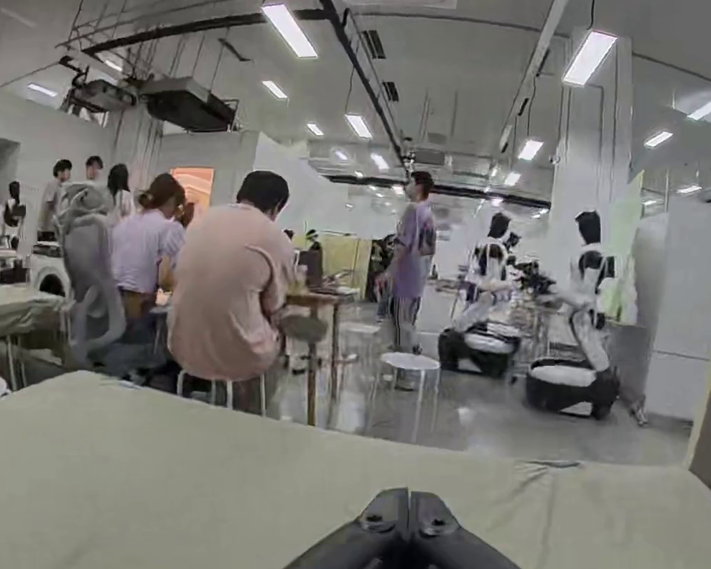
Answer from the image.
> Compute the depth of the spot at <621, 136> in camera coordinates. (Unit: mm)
4958 mm
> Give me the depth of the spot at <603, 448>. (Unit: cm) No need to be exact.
203 cm
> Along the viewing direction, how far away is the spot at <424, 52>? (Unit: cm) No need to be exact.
656 cm
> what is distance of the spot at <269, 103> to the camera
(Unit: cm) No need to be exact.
803 cm
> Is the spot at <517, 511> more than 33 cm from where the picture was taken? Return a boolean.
true
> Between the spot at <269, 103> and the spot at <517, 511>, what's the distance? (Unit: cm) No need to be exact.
874 cm
